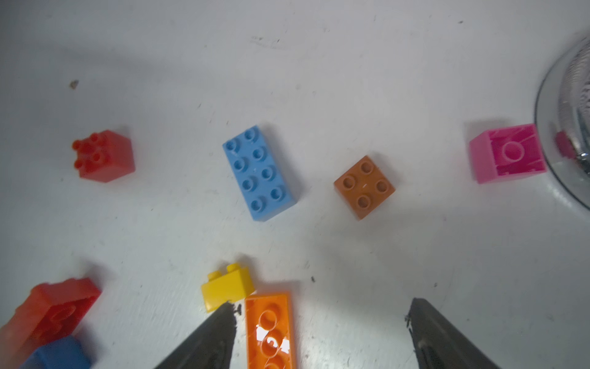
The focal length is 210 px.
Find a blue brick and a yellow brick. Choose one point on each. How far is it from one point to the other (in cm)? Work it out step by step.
Blue brick: pixel (269, 199), depth ≈ 15.2 cm
Yellow brick: pixel (230, 287), depth ≈ 14.9 cm
Offset across the image ≈ 6.6 cm
Depth offset = 15.2 − 14.9 = 0.3 cm
Distance = √(offset across the image² + depth offset²) = √(6.6² + 0.3²) = 6.6 cm
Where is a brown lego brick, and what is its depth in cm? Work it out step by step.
Location: (363, 186)
Edge pixels: (346, 201), (381, 172)
Size in pixels = √((381 − 346)² + (201 − 172)²) = 45 px
Real size ≈ 3.3 cm
Depth = focal length × real size / size in pixels = 210 × 3.3 / 45 = 15.4 cm
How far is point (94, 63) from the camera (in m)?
0.207
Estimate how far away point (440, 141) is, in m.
0.163
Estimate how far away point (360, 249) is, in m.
0.156
